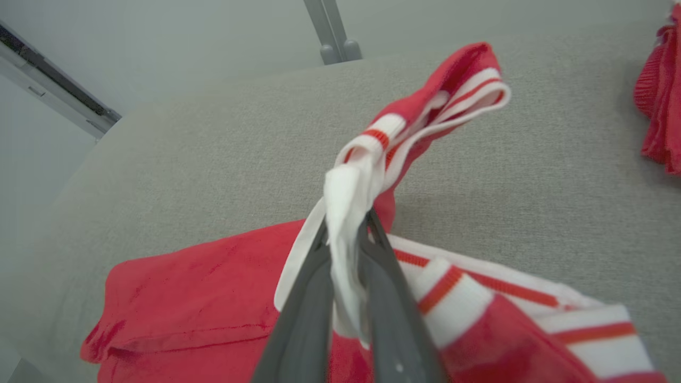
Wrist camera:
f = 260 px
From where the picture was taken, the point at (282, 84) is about forty-two centimetres away.
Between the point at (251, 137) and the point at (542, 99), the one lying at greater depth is the point at (251, 137).
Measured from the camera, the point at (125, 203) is thirty-eight centimetres away.
